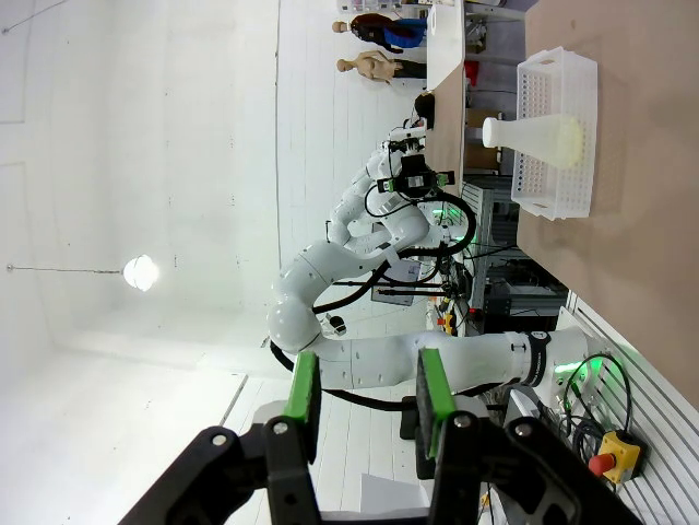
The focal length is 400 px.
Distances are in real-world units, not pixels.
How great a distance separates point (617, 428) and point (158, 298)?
198.84 inches

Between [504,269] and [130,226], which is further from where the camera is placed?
[130,226]

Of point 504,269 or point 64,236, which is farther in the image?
point 64,236

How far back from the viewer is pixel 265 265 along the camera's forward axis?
463.6 centimetres

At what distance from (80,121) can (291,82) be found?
2.434 meters

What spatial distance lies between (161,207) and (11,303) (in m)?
2.097

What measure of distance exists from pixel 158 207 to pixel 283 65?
85.43 inches

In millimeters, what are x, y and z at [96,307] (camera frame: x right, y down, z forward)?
(-3098, 476, 4076)

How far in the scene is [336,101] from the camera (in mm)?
4009

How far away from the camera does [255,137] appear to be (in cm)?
407.7

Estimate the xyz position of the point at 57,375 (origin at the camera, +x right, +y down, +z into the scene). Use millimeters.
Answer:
(-2815, 1020, 2923)

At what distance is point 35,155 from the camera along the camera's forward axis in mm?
2983

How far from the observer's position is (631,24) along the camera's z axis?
38.1 centimetres

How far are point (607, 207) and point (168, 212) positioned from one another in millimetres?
4602

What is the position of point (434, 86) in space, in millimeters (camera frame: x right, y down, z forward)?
(507, -1131, 2259)

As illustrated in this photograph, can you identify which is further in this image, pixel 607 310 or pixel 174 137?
pixel 174 137

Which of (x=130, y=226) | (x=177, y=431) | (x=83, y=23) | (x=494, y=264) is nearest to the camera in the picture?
(x=494, y=264)

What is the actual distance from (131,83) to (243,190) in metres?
1.887

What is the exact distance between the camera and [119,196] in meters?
4.155

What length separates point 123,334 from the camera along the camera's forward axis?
12.371 ft

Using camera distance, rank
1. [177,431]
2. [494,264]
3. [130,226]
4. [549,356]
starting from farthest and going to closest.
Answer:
[130,226]
[177,431]
[494,264]
[549,356]

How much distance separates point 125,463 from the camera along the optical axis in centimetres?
226.1

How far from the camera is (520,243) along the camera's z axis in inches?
35.81
